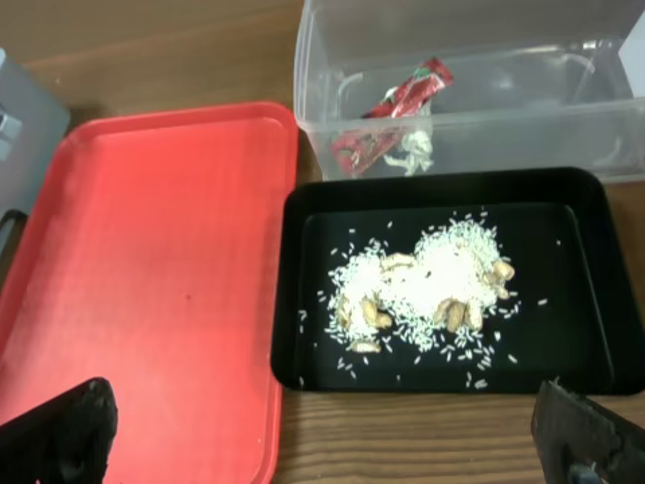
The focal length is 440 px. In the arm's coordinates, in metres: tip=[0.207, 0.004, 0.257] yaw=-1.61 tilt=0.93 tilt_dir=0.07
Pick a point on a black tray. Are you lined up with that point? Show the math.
Black tray: pixel (574, 338)
Where the gripper would land if lowered vertically: (375, 453)
Gap right in the image ≈ 0.160 m
Gap up in the image ≈ 0.082 m
Image right, in the arm's axes = (cos(yaw), sin(yaw)) = (cos(-1.61), sin(-1.61)) = (-0.039, -0.999)
Image up, in the arm's axes = (-sin(yaw), cos(yaw)) = (0.999, -0.039)
Move = gap right × image right + gap up × image up = 0.160 × (-0.039, -0.999) + 0.082 × (0.999, -0.039) = (0.076, -0.163) m
New position = tip + move = (0.207, 0.004) + (0.076, -0.163) = (0.283, -0.159) m
Length of the move = √(0.076² + (-0.163)²) = 0.180 m
Lined up (within 0.02 m)? 0.180 ≥ 0.02, so no
